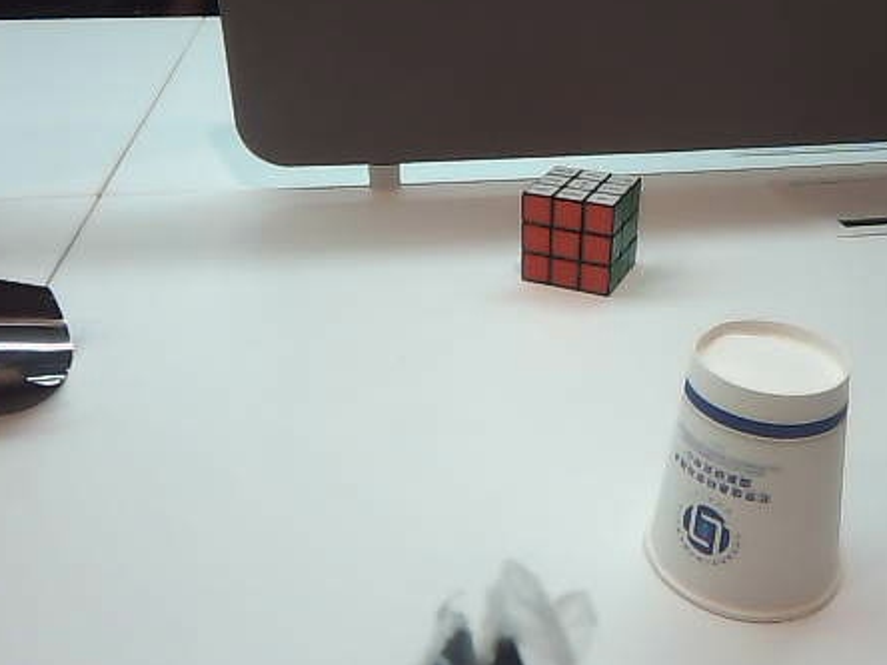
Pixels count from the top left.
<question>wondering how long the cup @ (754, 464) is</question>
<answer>0.102m.</answer>
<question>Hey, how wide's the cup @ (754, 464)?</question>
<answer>0.059m.</answer>
